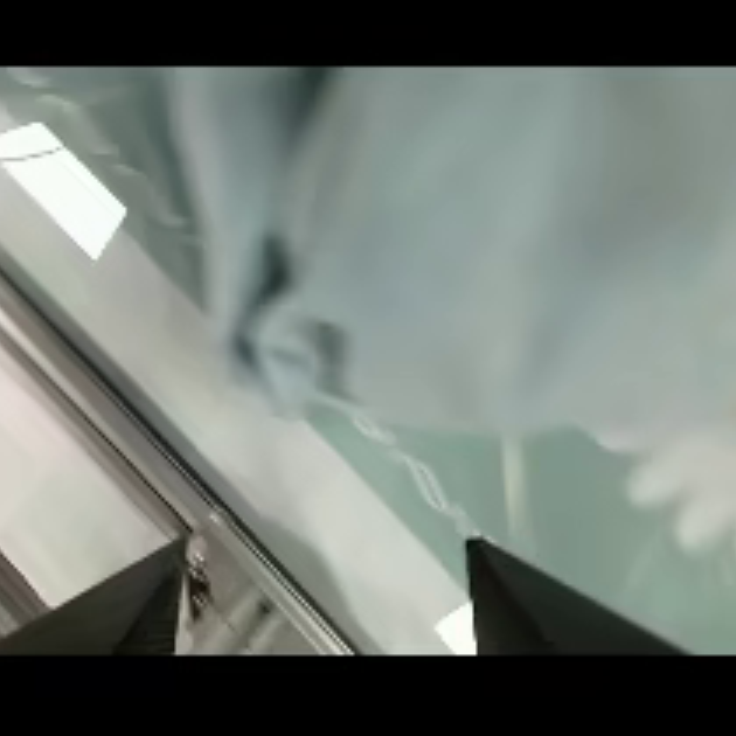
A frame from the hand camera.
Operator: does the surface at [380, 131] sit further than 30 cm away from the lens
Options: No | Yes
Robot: No
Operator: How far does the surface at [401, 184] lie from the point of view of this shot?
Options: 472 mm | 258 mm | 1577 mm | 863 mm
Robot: 258 mm
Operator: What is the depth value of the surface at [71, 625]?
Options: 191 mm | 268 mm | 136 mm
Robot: 136 mm
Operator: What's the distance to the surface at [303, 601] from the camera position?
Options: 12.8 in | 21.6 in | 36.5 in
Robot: 12.8 in
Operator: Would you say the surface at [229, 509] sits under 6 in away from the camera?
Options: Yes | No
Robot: No
